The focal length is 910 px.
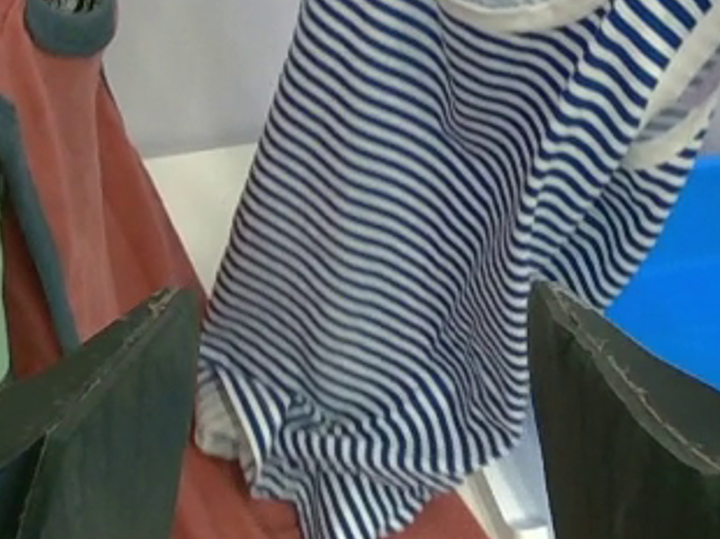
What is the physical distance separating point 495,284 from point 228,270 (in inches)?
7.10

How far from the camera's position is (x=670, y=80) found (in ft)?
1.181

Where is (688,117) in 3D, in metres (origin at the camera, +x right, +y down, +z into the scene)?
(0.139, -0.065, 0.379)

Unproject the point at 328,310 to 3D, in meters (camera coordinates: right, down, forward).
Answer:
(-0.018, 0.022, 0.520)

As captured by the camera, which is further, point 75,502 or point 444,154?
point 444,154

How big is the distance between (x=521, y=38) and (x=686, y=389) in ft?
1.050

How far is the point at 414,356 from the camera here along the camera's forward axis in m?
0.527

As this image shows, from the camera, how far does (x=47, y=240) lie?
278 mm

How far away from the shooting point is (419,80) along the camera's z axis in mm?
435

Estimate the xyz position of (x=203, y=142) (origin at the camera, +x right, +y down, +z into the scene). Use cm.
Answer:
(-16.0, -13.0, 91.7)

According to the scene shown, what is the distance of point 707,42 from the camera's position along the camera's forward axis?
34.6 cm

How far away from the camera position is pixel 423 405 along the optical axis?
0.540 metres

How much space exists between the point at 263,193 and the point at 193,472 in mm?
198

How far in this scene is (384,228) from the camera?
482 millimetres

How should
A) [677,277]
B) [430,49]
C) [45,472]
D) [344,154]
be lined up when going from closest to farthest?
[45,472]
[430,49]
[344,154]
[677,277]

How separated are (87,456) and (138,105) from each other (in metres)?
0.800

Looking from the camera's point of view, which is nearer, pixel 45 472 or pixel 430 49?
pixel 45 472

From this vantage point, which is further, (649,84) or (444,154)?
(444,154)

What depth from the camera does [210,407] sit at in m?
0.610

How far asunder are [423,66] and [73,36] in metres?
0.176

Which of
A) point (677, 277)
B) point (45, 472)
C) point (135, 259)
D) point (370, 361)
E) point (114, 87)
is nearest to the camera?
point (45, 472)

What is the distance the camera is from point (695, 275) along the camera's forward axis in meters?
0.911

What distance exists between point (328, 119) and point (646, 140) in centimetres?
15.9
